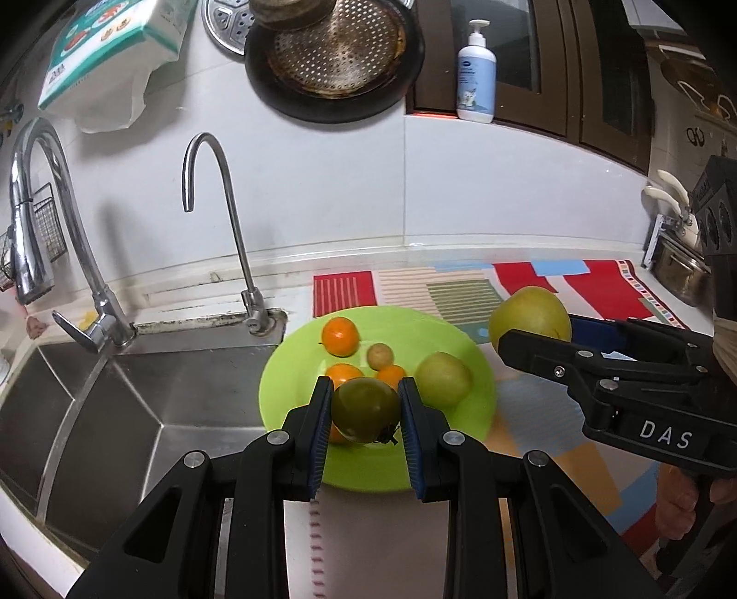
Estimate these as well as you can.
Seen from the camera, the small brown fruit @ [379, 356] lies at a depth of 11 in.
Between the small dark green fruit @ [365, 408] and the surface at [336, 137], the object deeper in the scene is the surface at [336, 137].
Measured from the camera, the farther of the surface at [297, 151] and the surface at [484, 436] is the surface at [297, 151].
